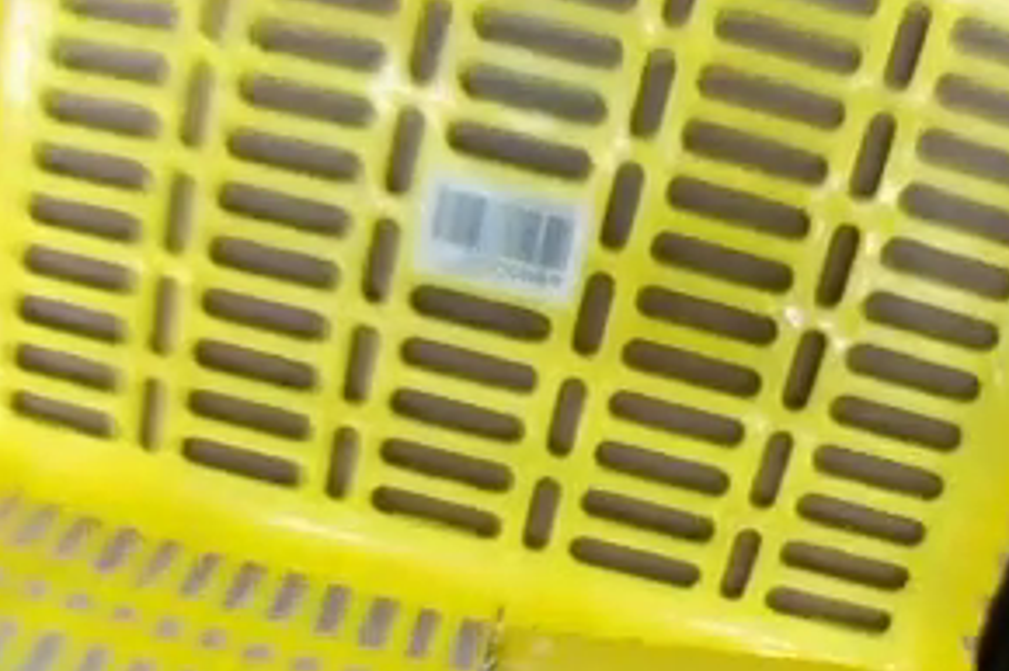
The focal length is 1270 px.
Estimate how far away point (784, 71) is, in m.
0.255
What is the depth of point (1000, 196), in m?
0.267
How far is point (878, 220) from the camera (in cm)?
26.9
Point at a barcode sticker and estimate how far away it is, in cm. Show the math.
Pixel: (485, 234)
Edges: (425, 222), (581, 256)
Apparent size = sqrt((581 - 425)^2 + (256 - 222)^2) = 160 px
Physical size ≈ 3.6 cm
Depth = focal length * physical size / apparent size = 1270 * 3.6 / 160 = 28.6 cm
